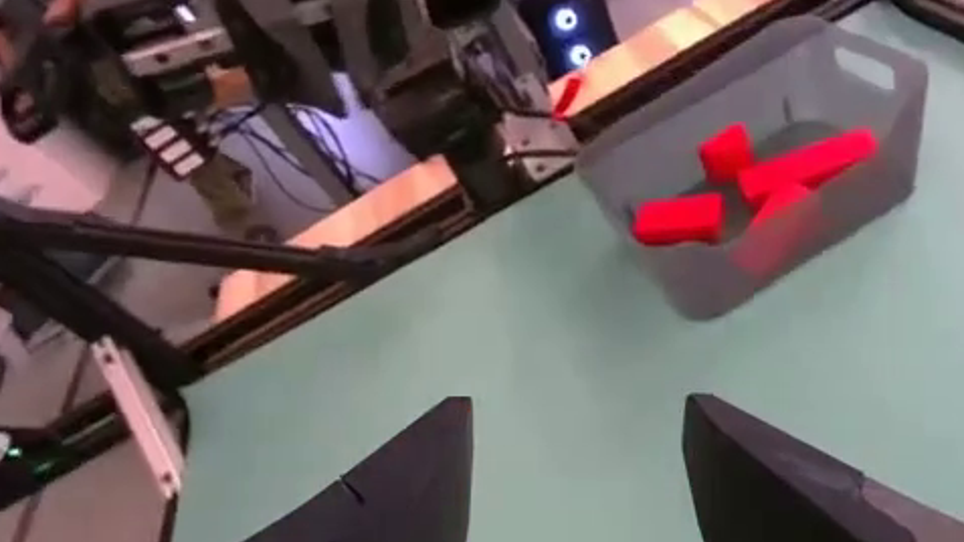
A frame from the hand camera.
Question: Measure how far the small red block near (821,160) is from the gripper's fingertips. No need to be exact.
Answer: 41 cm

